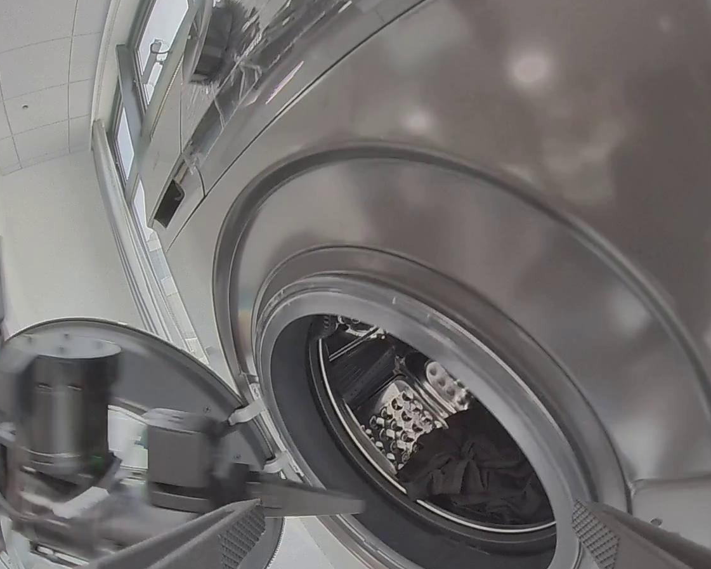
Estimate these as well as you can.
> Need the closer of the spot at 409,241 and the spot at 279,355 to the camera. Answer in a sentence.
Between the spot at 409,241 and the spot at 279,355, the one more in the foreground is the spot at 409,241.
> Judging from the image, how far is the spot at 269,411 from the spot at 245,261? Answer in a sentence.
The spot at 245,261 lies at a distance from the spot at 269,411 of about 182 mm.
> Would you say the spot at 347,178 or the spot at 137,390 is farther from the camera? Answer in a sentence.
Between the spot at 347,178 and the spot at 137,390, the one lying at greater depth is the spot at 137,390.
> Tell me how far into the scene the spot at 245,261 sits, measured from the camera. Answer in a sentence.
Seen from the camera, the spot at 245,261 lies at a depth of 262 mm.
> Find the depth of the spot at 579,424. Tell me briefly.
The spot at 579,424 is at a depth of 109 mm.
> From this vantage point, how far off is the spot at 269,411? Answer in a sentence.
The range from the camera to the spot at 269,411 is 351 mm.
